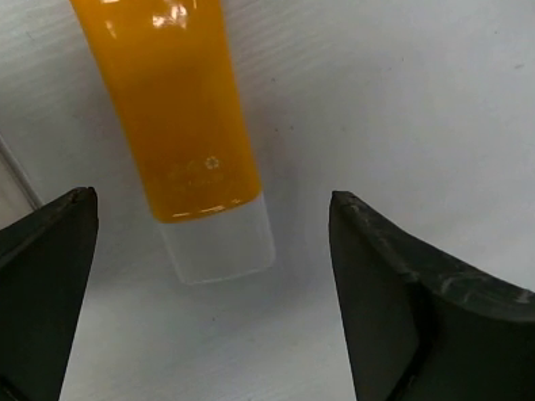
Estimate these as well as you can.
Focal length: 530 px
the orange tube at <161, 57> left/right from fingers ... left by 13mm
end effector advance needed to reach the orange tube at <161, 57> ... 27mm
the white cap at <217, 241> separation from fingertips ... 24mm
